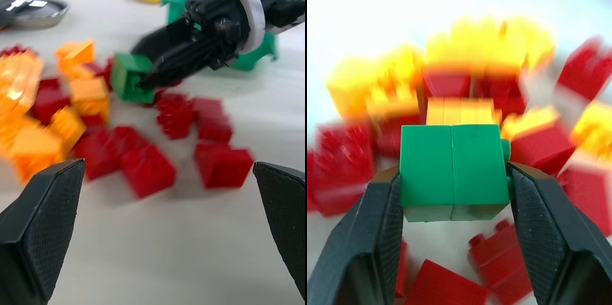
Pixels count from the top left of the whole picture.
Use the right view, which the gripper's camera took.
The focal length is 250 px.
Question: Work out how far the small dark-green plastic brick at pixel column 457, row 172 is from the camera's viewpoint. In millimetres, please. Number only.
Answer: 89

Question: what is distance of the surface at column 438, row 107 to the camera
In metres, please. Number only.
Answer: 0.138

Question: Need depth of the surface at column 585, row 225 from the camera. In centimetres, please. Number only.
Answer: 6.4

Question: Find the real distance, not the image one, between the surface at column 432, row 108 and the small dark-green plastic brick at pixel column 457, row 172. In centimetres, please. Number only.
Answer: 5.9

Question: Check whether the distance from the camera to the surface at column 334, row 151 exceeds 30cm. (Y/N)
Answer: N.

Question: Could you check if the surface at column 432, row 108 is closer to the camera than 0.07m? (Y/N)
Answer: N.

